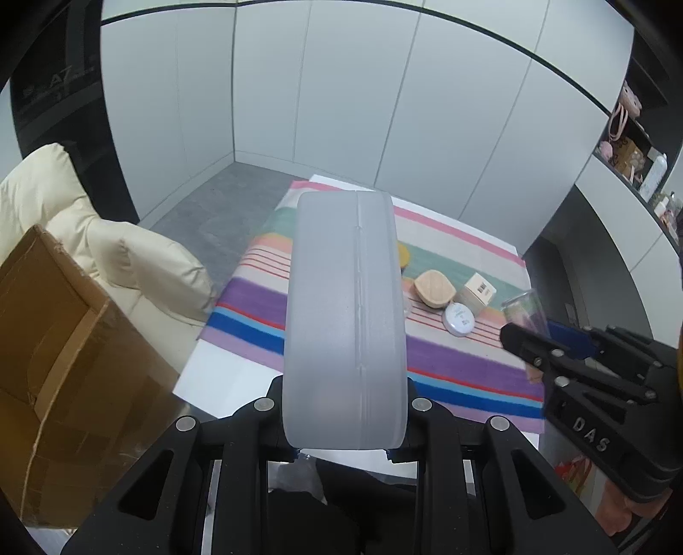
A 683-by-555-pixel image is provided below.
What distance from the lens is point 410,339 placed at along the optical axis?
364 millimetres

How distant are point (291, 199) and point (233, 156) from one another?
121.1cm

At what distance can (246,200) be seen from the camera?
47.29 inches

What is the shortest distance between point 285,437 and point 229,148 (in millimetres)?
1655

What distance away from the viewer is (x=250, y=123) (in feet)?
3.908

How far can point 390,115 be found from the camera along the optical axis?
0.953m

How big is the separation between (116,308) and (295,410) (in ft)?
0.596

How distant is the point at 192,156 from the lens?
107.4 centimetres

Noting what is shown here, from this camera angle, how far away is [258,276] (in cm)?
38.8

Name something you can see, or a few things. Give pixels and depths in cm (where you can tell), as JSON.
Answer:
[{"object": "brown cardboard box", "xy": [63, 363]}, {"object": "cream padded coat", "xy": [107, 252]}, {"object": "case", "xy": [345, 319], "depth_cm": 8.2}]

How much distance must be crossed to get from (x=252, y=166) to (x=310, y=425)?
1.628 meters

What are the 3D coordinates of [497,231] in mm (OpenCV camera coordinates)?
(816, -297, 1164)

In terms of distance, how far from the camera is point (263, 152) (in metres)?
1.325

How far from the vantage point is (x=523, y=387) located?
1.100ft

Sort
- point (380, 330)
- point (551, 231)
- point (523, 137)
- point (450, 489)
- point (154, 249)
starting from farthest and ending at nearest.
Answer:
point (551, 231), point (523, 137), point (154, 249), point (380, 330), point (450, 489)

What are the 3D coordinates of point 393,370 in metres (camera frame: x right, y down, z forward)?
(0.016, 0.025, 0.076)

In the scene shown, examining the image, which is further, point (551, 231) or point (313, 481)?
point (551, 231)

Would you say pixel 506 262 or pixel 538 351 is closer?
pixel 538 351
